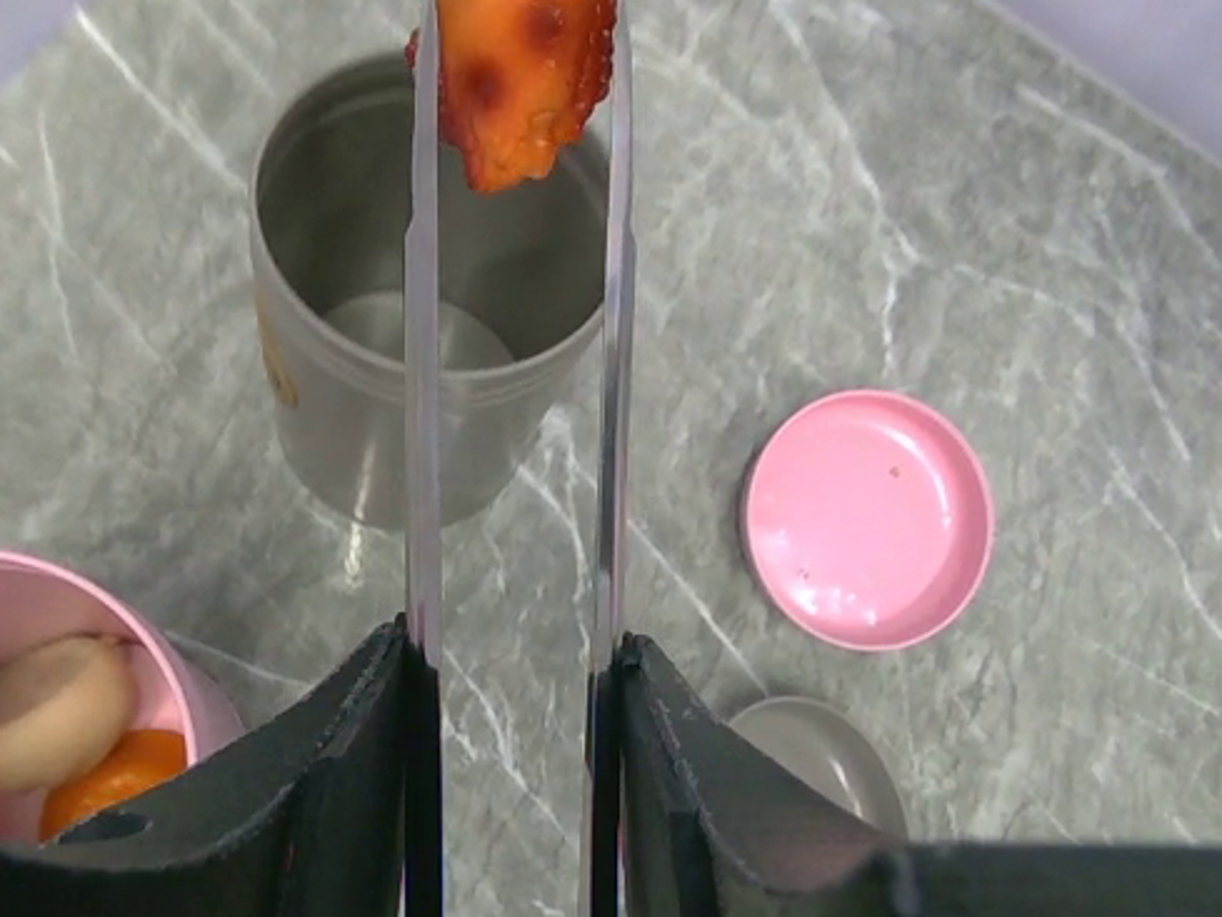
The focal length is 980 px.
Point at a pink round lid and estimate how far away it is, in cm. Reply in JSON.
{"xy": [868, 503], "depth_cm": 44.3}
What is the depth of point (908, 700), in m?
0.436
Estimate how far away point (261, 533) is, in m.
0.389
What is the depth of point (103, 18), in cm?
42.8
